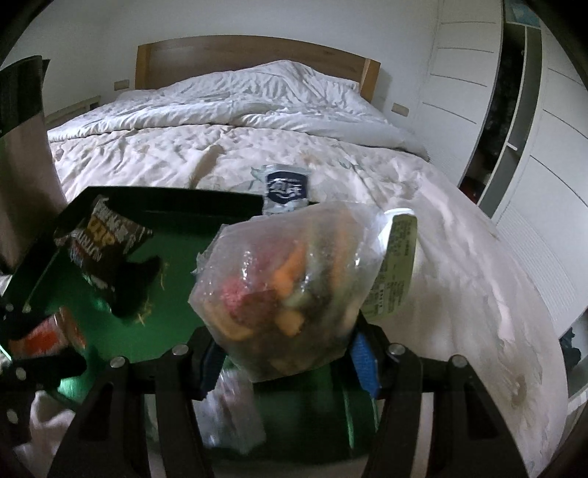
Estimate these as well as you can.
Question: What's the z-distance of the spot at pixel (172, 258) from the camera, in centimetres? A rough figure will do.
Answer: 18 centimetres

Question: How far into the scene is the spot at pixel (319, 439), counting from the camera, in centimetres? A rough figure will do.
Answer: 10 centimetres

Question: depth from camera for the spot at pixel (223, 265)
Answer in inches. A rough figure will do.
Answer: 3 inches

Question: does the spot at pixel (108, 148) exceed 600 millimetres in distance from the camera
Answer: No

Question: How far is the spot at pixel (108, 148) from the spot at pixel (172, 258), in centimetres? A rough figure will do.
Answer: 43 centimetres

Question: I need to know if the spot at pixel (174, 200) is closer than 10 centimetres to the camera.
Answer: No

